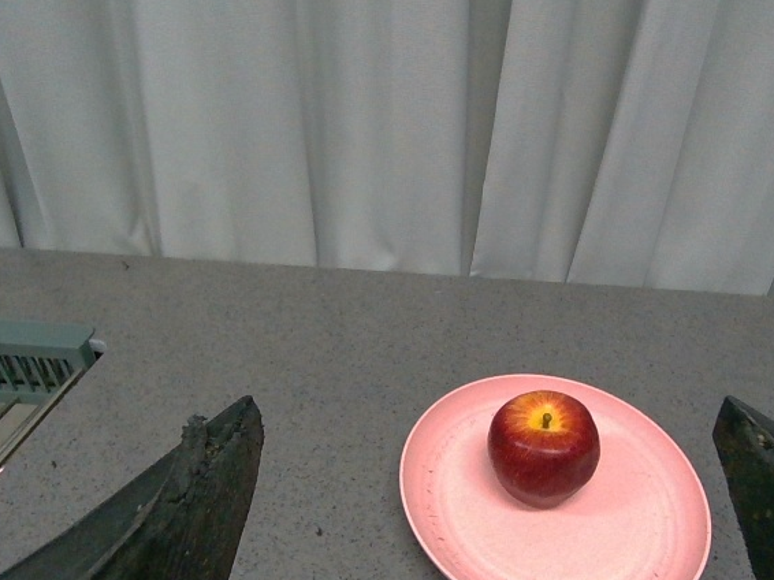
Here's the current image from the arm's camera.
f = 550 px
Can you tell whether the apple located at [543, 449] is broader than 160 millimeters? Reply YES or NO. NO
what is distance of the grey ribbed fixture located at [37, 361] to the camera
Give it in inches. Approximately 21.9 inches
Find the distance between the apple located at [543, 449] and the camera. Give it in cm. Approximately 37.0 centimeters
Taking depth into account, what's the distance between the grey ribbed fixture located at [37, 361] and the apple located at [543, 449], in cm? Approximately 51.8 centimeters
